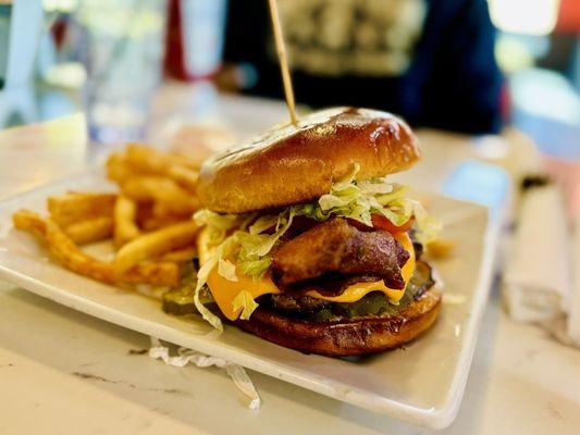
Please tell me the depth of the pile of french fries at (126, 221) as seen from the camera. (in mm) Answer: 545mm
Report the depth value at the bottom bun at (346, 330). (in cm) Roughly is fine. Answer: 42cm
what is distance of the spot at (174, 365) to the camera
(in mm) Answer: 431mm
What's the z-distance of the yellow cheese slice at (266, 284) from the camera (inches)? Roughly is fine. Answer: 17in
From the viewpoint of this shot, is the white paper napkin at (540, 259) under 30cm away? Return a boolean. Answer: false
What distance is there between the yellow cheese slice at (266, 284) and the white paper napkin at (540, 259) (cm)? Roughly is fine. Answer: 19cm
